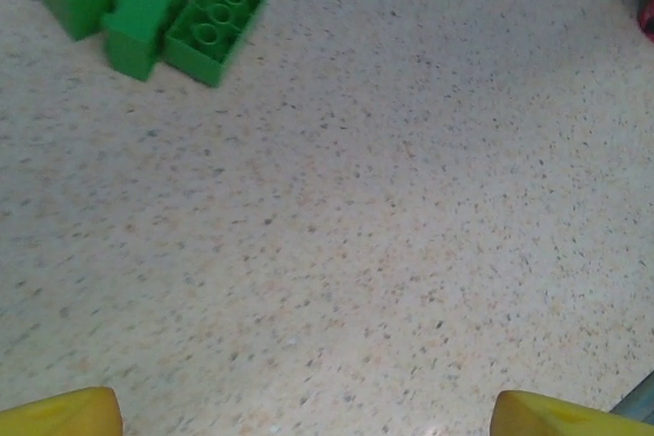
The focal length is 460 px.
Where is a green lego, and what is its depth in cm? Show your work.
Location: (152, 6)
Edge pixels: (117, 0), (168, 25)
Apparent size = sqrt((168 - 117)^2 + (25 - 0)^2) = 57 px
Actual size ≈ 2.6 cm
Depth = focal length * actual size / apparent size = 460 * 2.6 / 57 = 21.0 cm
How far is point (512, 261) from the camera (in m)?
0.281
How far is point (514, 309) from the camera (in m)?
0.271
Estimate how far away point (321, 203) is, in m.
0.252
